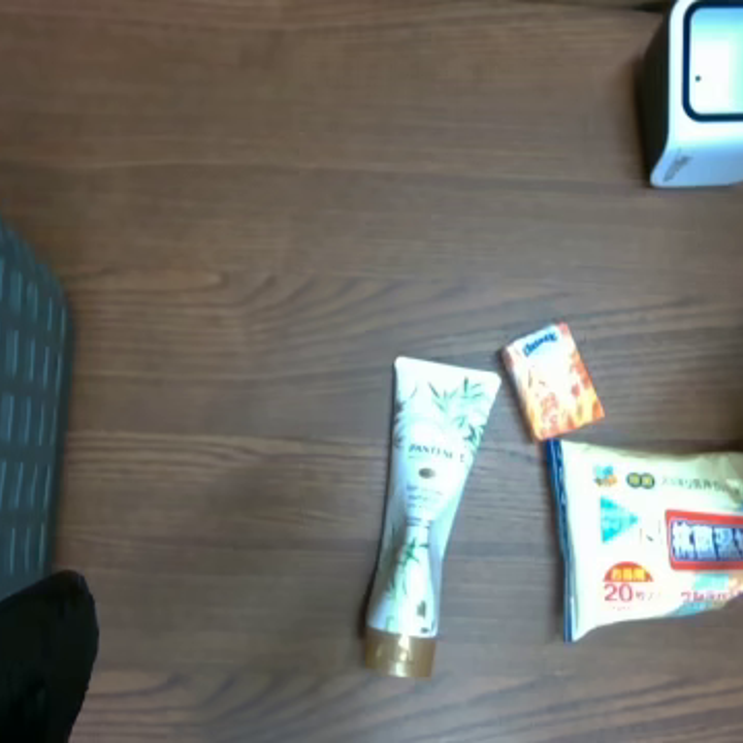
I'd like the distance from the camera to the orange box located at column 543, row 362. (Unit: centimeters) Number only.
48.5
Find: distance between gripper tips and the white Pantene tube located at column 442, row 393. (Unit: centimeters) Number only.
38.6
Say whether the orange box located at column 543, row 362 is left of the gripper.
no
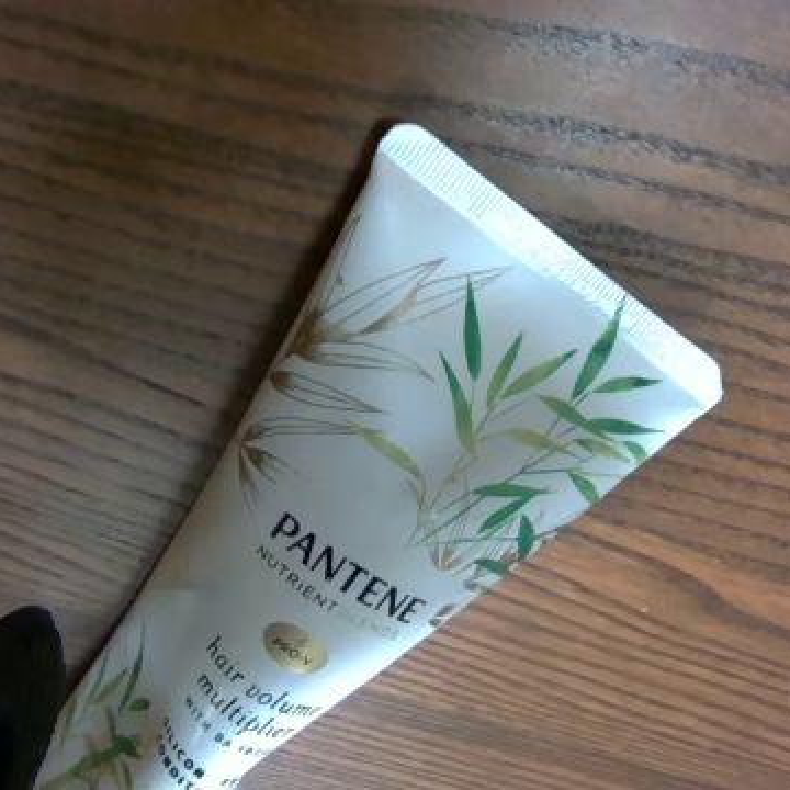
I'd like the distance from the camera to the white Pantene tube located at column 477, row 387. (Unit: centimeters) Number only.
12.6
Say whether the white Pantene tube located at column 477, row 387 is left of the gripper.
no
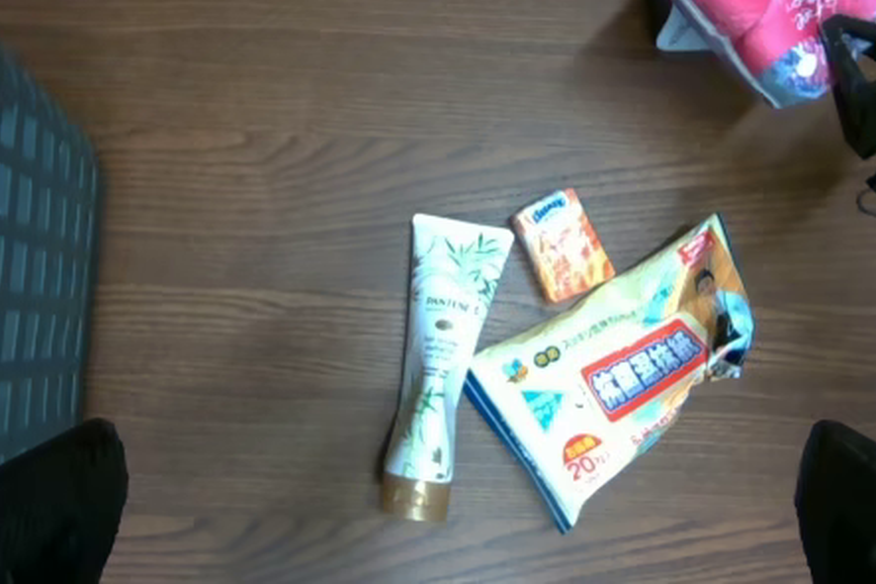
I'd like the distance from the camera to the orange box located at column 554, row 228. (Unit: centimeters) Number only.
48.3
Say whether the orange box located at column 554, row 228 is left of the gripper.
no
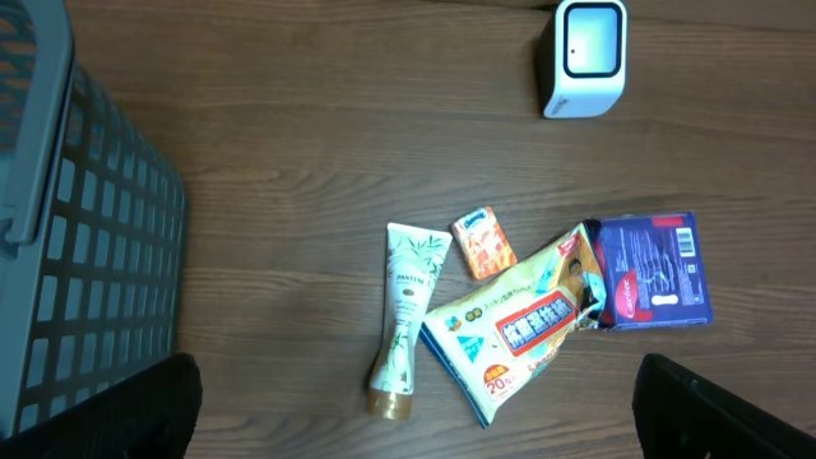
I'd like the distance from the camera to the white Pantene tube located at column 417, row 246. (Unit: centimeters) Number only.
48.5
Say whether the orange box located at column 477, row 230 is left of the gripper.
no
